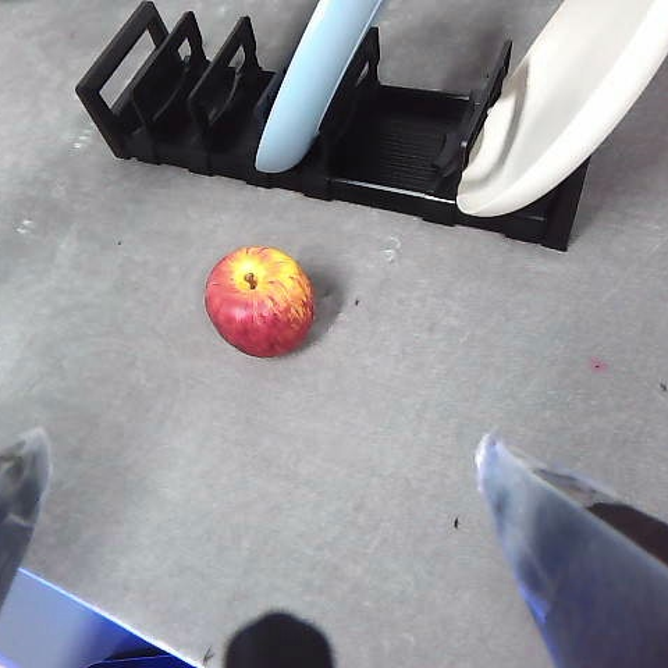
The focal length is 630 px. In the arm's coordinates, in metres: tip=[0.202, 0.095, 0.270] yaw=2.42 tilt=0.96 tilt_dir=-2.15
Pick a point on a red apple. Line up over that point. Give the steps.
Red apple: at (259, 299)
Where the gripper would land: (356, 631)
Offset right in the image ≈ -0.044 m
Offset up in the image ≈ 0.184 m
Image right, in the arm's axes = (cos(yaw), sin(yaw)) = (cos(2.42), sin(2.42)) = (-0.751, 0.661)
Image up, in the arm's axes = (-sin(yaw), cos(yaw)) = (-0.661, -0.751)
Move = offset right * image right + offset up * image up = -0.044 * (-0.751, 0.661) + 0.184 * (-0.661, -0.751) = (-0.089, -0.167) m
Target = tip + move = (0.202, 0.095) + (-0.089, -0.167) = (0.113, -0.072) m
Distance to move = sqrt((-0.089)^2 + (-0.167)^2) = 0.189 m
Lined up to begin with (within 0.02 m)? 0.189 >= 0.02, so no
